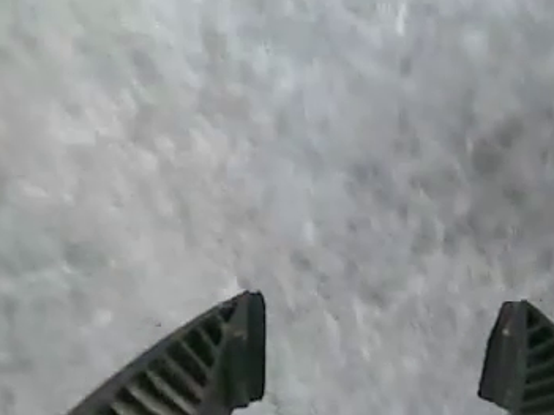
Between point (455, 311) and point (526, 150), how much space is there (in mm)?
46

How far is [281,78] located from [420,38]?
0.128ft

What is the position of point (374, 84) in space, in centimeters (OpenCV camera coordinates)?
(2.6, -3.3, 19.0)

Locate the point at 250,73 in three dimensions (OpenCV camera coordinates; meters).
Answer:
(-0.007, -0.037, 0.197)

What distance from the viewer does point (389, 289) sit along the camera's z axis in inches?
7.34

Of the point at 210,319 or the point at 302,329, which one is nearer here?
the point at 210,319

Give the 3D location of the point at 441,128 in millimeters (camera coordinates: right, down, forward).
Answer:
(44, -21, 186)

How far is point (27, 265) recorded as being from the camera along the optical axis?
0.205 m

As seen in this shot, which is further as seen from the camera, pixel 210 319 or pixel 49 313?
pixel 49 313

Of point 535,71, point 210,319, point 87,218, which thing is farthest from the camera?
point 87,218

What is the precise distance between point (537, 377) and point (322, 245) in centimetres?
9.0

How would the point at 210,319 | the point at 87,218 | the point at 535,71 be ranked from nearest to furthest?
the point at 210,319, the point at 535,71, the point at 87,218

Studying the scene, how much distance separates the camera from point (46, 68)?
0.208m

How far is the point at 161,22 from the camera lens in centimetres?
20.2

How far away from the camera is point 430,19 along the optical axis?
188mm

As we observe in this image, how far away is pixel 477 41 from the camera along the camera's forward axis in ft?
0.609

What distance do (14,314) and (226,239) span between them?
2.49 inches

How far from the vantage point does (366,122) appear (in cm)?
19.0

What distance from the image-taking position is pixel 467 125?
0.607ft

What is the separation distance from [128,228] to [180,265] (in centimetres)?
1.8

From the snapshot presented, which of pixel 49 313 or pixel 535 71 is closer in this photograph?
pixel 535 71

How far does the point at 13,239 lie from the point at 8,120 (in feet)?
0.110

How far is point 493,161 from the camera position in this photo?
18.3 centimetres
